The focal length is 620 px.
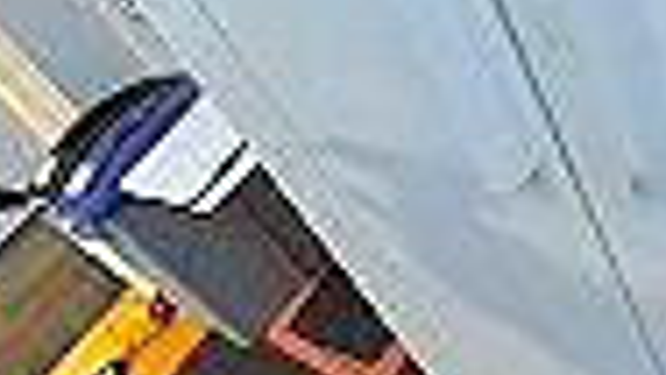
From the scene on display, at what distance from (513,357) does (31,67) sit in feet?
5.546

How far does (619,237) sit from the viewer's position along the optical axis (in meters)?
0.374

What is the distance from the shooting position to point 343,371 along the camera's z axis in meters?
1.514

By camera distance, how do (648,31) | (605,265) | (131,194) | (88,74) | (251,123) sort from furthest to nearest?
(88,74) > (131,194) > (251,123) > (605,265) > (648,31)

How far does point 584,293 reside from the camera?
45.4cm

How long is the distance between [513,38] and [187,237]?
1.362m

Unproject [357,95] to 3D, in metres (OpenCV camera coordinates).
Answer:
(0.018, -0.066, 0.442)

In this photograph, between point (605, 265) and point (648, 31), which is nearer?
point (648, 31)

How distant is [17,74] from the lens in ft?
6.548

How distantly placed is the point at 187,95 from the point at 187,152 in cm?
30.2

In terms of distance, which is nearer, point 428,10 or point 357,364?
point 428,10

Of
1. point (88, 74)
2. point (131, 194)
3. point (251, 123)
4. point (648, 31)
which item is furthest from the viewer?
point (88, 74)

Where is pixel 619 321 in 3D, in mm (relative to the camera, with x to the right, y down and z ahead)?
(215, 101, 453)

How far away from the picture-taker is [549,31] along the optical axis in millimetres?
297

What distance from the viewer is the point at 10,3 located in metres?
1.771

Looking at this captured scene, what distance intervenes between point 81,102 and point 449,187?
5.636 feet

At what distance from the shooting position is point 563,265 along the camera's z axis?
443 mm

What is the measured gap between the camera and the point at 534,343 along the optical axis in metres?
0.582

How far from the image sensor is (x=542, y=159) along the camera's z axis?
1.216 ft

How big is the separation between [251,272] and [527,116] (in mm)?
1423

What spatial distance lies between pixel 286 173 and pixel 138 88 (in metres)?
1.402

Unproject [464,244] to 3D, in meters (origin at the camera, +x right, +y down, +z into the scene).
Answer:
(0.111, 0.048, 0.516)

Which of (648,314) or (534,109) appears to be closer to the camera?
(534,109)
